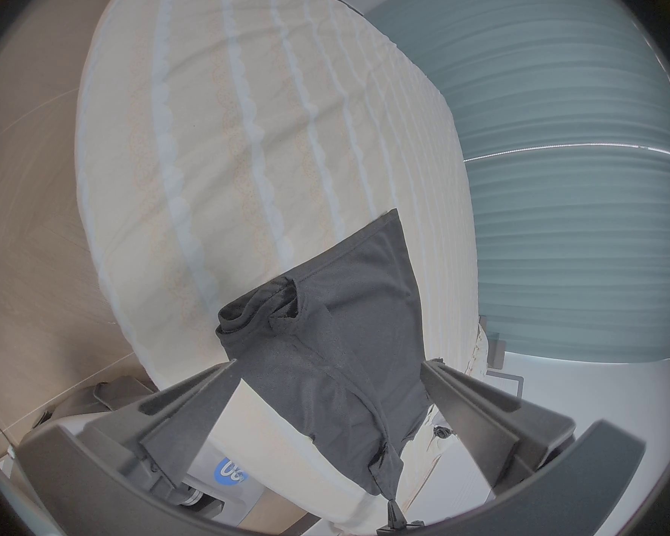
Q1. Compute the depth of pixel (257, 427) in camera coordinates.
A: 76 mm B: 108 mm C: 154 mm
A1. C

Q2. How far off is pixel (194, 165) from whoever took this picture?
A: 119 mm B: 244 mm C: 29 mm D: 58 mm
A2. A

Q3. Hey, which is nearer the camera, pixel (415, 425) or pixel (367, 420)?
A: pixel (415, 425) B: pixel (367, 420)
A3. B

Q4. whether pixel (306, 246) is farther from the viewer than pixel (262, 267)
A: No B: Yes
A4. B

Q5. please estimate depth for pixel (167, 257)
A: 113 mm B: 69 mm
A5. A

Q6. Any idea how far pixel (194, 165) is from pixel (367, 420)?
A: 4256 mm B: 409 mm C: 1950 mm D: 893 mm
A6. B

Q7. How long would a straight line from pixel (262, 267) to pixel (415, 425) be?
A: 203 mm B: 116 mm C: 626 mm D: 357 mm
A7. C

